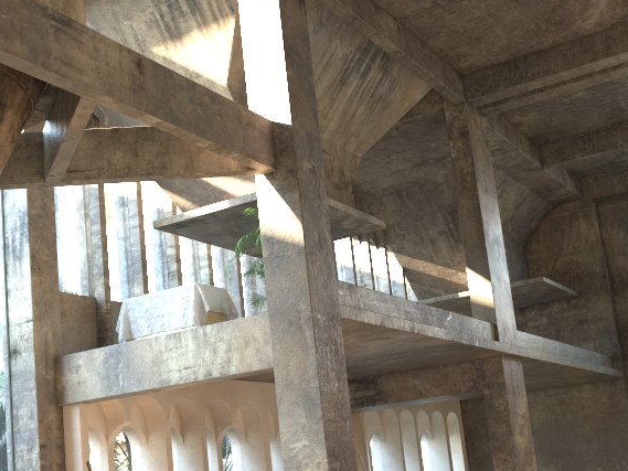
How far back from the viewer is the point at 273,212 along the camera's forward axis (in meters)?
12.1

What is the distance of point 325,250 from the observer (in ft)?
39.9

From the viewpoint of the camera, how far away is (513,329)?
61.5ft

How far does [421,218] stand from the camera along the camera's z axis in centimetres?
2466

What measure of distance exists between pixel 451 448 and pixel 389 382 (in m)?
8.37

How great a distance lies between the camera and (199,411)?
16.3 metres

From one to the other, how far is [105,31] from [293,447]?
735 cm

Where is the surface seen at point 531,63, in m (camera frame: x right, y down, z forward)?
(4.06, -3.20, 18.56)

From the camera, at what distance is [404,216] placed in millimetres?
24750

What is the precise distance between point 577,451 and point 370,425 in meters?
6.84

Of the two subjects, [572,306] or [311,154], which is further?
[572,306]

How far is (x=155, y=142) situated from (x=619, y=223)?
17.9 metres

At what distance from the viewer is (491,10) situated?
1673cm

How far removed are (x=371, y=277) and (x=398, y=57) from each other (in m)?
8.20

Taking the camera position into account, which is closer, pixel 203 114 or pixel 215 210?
pixel 203 114

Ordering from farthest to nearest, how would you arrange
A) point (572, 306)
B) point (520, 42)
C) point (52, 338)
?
1. point (572, 306)
2. point (520, 42)
3. point (52, 338)

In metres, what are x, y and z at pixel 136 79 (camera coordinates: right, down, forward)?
(-1.81, -1.58, 9.94)

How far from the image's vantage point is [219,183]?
51.0ft

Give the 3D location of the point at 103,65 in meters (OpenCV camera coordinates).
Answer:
(-2.06, -1.65, 9.52)

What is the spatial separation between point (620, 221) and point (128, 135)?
18153 millimetres

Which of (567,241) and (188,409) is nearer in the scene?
(188,409)

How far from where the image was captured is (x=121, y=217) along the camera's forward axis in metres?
55.3

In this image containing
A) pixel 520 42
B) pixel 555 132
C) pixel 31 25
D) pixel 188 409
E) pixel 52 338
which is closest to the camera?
pixel 31 25
